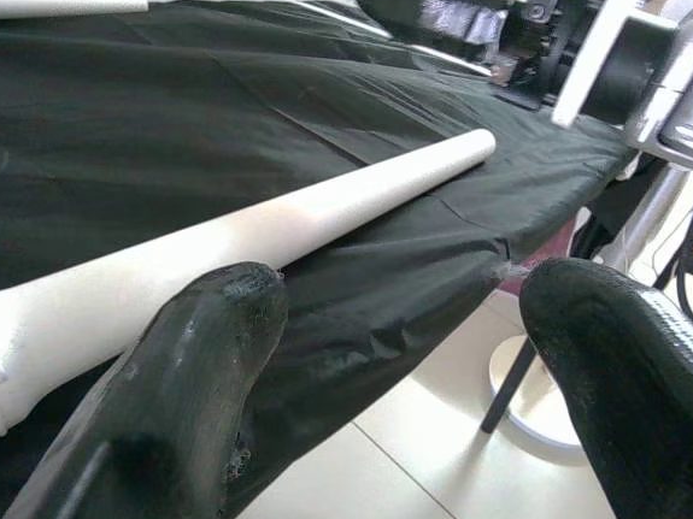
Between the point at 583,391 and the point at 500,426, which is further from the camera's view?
the point at 500,426

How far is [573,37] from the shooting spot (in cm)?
18.6

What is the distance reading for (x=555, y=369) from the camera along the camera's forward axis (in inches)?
3.47

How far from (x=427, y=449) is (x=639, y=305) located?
93.1cm

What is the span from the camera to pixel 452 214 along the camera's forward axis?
0.312 meters

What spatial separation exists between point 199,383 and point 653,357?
6.0 cm

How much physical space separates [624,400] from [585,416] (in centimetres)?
1.1

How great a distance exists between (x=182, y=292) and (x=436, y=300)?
0.552 ft

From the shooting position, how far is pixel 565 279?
84 mm

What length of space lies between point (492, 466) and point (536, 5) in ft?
2.946

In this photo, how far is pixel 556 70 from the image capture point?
193 mm

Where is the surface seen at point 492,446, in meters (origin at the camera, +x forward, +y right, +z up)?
(0.943, 0.285, -0.365)

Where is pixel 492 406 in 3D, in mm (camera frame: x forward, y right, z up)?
(977, 294, -297)

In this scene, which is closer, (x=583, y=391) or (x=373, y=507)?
(x=583, y=391)

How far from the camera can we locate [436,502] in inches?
33.61

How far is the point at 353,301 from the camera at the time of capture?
221mm

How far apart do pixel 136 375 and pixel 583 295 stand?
2.64 inches

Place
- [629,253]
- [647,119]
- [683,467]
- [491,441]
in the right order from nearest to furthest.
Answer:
[683,467] → [647,119] → [629,253] → [491,441]

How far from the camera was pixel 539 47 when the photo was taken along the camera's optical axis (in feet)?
0.624

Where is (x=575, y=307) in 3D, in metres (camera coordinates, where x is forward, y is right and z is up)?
(0.079, 0.038, -0.008)

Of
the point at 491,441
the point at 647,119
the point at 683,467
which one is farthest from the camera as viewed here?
the point at 491,441

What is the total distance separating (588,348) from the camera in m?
0.076

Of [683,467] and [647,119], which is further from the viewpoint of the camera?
[647,119]
